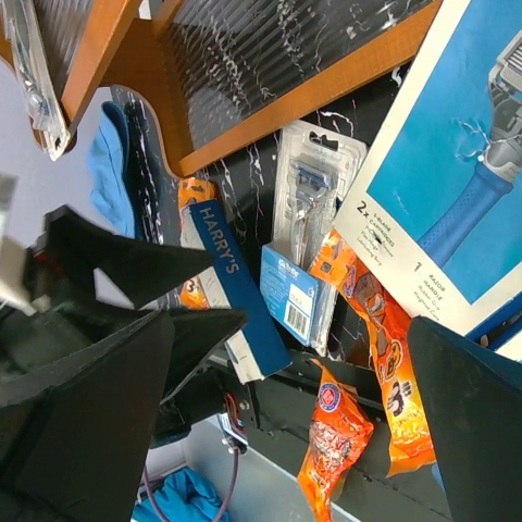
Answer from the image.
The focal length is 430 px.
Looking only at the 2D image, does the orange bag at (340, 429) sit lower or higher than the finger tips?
Lower.
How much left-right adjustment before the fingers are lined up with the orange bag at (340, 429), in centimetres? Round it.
Right 4 cm.
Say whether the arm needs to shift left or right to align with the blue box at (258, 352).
Left.
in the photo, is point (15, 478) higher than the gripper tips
No.
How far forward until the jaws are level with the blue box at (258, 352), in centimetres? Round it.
About 12 cm.
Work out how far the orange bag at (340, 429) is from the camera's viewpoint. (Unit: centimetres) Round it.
About 36 cm.
